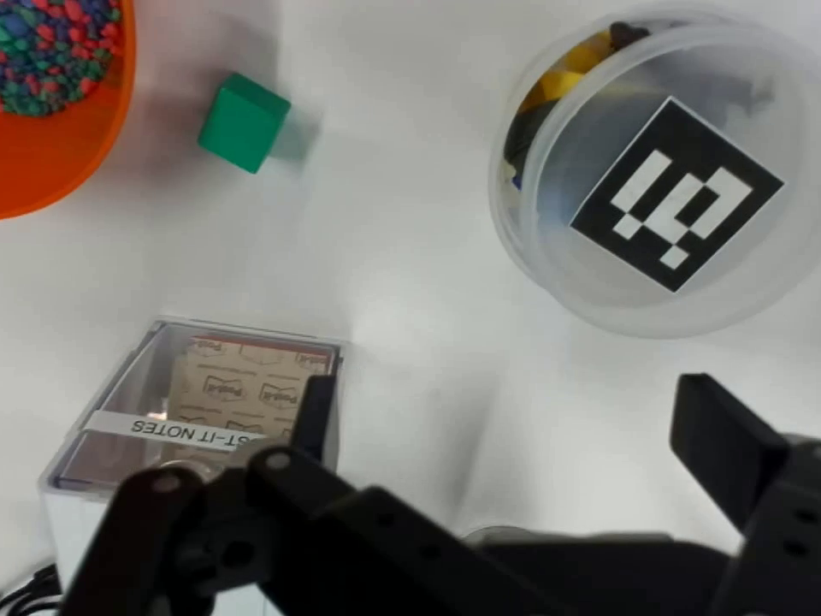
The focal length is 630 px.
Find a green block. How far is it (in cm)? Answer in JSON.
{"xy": [247, 114], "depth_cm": 27.5}
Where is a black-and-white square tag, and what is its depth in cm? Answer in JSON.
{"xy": [684, 189], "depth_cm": 24.0}
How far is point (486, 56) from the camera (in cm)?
28.6
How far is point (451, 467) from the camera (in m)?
0.419
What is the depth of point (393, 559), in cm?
8.3
